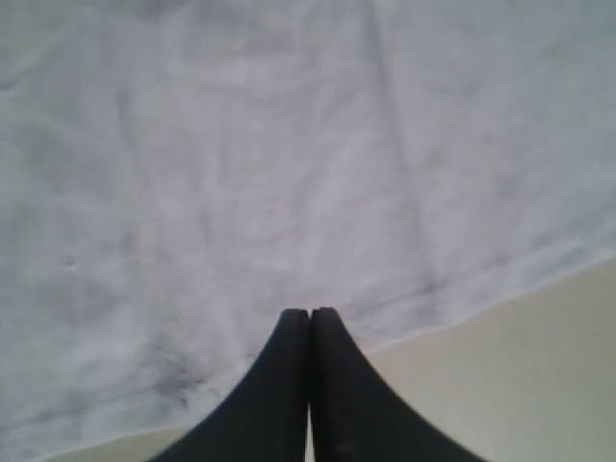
how far forward must the claw go to be level with the cloth near (218, 164)
Measure in cm. Roughly is fine.

11 centimeters.

In the end effector frame, what up/down move lines me up with the cloth near (218, 164)? Measure in cm. Roughly is fine.

Up: 2 centimeters.

How far must the arm move sideways so the gripper is aligned with the cloth near (218, 164)? Measure in cm. Roughly is fine.

Left: 4 centimeters.

